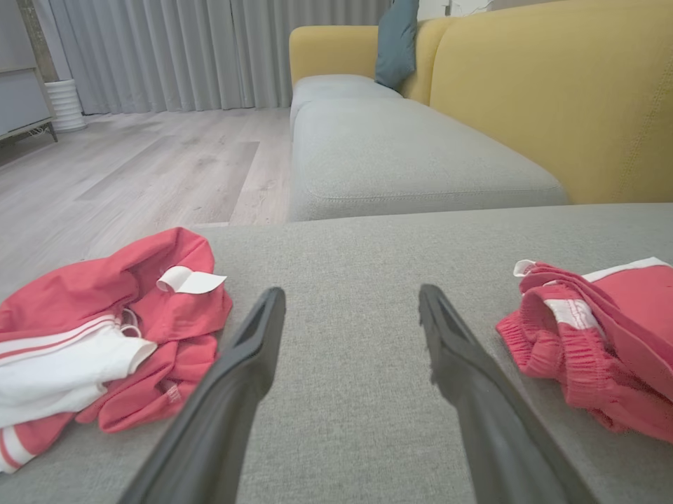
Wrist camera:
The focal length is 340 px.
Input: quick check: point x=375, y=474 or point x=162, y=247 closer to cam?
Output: point x=375, y=474
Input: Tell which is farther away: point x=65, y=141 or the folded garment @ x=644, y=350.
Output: point x=65, y=141
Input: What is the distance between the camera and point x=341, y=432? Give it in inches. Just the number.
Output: 8.1
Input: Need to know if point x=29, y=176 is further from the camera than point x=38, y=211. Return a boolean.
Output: true
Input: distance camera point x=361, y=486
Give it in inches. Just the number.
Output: 7.1
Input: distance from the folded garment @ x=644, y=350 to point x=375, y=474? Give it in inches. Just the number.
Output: 6.1
